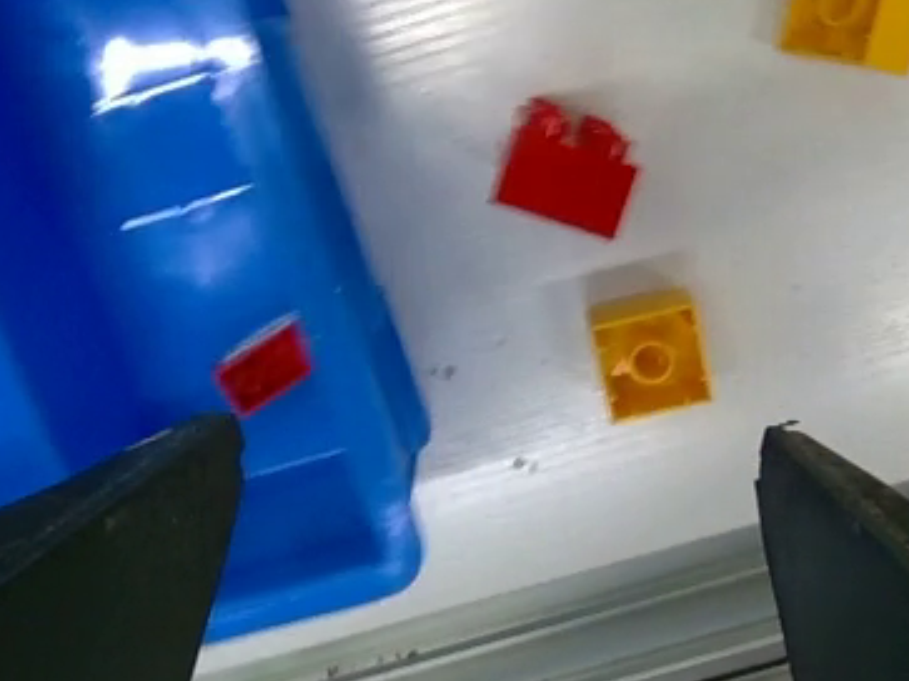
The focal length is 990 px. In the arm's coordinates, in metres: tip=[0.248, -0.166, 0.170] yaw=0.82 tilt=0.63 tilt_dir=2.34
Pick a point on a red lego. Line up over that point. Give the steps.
Red lego: at (567, 174)
Where the gripper would land: (495, 260)
Error right in the picture ≈ 0.018 m
Error up in the picture ≈ 0.032 m
Picture right, in the arm's axes = (cos(yaw), sin(yaw)) = (cos(0.82), sin(0.82)) = (0.682, 0.731)
Picture up, in the arm's axes = (-sin(yaw), cos(yaw)) = (-0.731, 0.682)
Move = error right × picture right + error up × picture up = 0.018 × (0.682, 0.731) + 0.032 × (-0.731, 0.682) = (-0.011, 0.035) m
New position = tip + move = (0.248, -0.166) + (-0.011, 0.035) = (0.237, -0.131) m
Length of the move = √((-0.011)² + 0.035²) = 0.037 m
Lined up before the move (within 0.02 m)? 0.037 ≥ 0.02, so no
